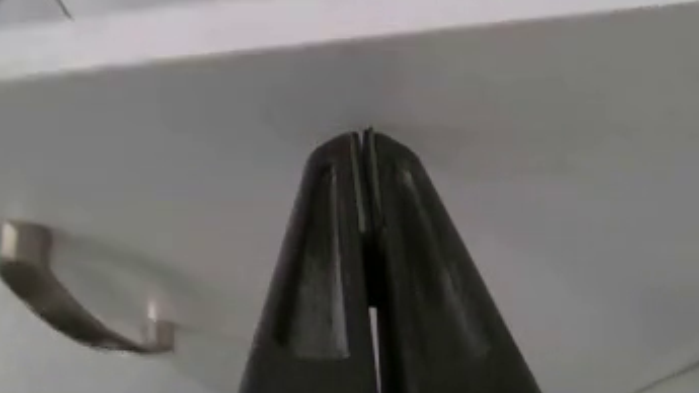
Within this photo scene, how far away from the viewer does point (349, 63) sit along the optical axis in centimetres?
11.3

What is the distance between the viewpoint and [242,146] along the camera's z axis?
13.9 centimetres

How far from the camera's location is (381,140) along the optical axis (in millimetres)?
126

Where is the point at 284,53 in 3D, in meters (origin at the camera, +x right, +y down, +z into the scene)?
(-0.011, -0.024, 0.111)

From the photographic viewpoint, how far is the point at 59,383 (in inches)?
38.82

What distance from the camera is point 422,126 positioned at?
131 mm

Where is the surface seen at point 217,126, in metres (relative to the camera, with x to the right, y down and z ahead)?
(-0.027, -0.014, 0.132)

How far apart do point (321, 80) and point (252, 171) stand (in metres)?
0.039

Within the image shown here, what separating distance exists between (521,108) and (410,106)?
0.072 ft

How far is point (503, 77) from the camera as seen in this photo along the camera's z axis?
0.119 metres

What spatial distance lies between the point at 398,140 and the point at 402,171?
18 mm

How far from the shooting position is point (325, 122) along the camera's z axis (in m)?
0.128

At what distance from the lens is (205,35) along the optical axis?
0.115 m

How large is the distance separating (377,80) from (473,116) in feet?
0.076

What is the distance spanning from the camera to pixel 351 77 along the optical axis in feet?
0.383

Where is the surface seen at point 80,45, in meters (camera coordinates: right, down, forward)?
(-0.050, -0.028, 0.120)
